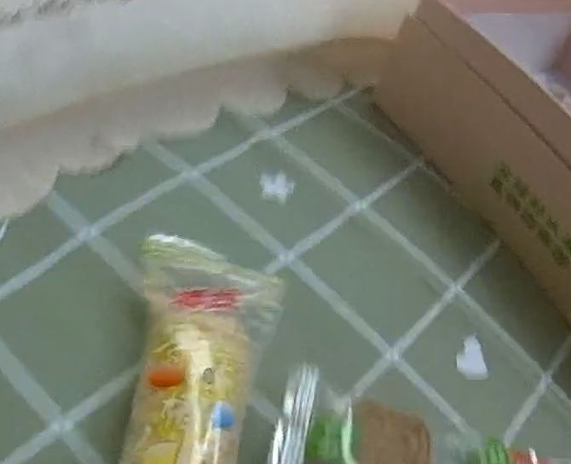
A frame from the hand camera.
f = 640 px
From where the camera sits, does the point at 366,80 lie nearer than the point at 431,212? (Y/N)
Answer: N
Quick sanity check: the point at 546,125 more than 300mm out from the camera? (Y/N)
Answer: N
From this vantage point, how far off is the point at 354,461, in mm? Tell me briefly.
Answer: I'd estimate 181mm.
Is the point at 233,241 out past 90mm from the camera? (Y/N)
Answer: Y
I'm trying to tell which is farther from the camera, the point at 499,229 or the point at 226,407. Tell me briefly.
Answer: The point at 499,229 is more distant.
How far is it from the point at 233,241 over to the point at 431,212, in mm? Tell me briefly.
Answer: I get 91mm.
How far do you reckon the point at 354,461 is from the point at 226,407, in mm? Tell me briefly.
Answer: Just about 53mm.
